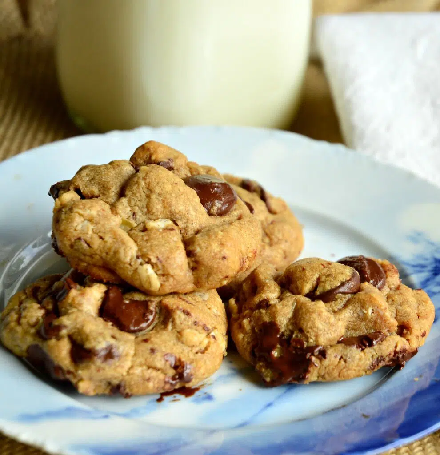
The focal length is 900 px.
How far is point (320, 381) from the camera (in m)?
0.26
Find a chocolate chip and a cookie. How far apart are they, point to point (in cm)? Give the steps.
Chocolate chip: at (286, 356), depth ≈ 24.9 cm
Cookie: at (155, 223), depth ≈ 25.2 cm
Difference in the image plane ≈ 5.2 cm
Depth difference = 25.2 - 24.9 = 0.3 cm
Total distance = √(difference in the image plane² + depth difference²) = √(5.2² + 0.3²) = 5.2 cm
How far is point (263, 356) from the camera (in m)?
0.25
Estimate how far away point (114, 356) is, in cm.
23.4
